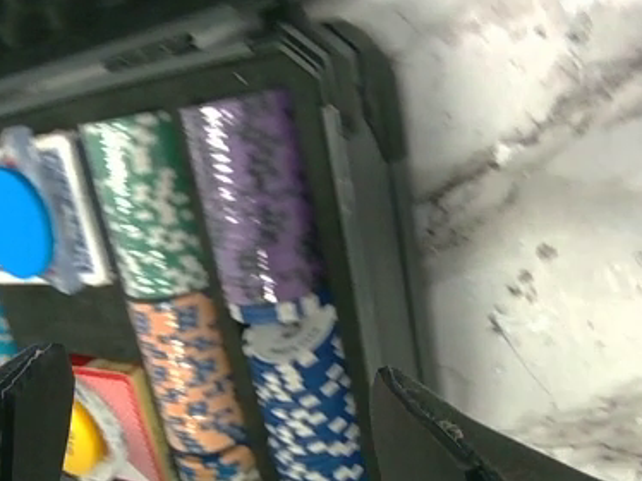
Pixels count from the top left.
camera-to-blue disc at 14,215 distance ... 28.2 centimetres
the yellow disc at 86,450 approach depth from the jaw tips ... 6.9 centimetres
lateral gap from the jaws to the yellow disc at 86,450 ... left: 6.7 centimetres
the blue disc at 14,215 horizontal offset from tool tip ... left: 8.9 centimetres
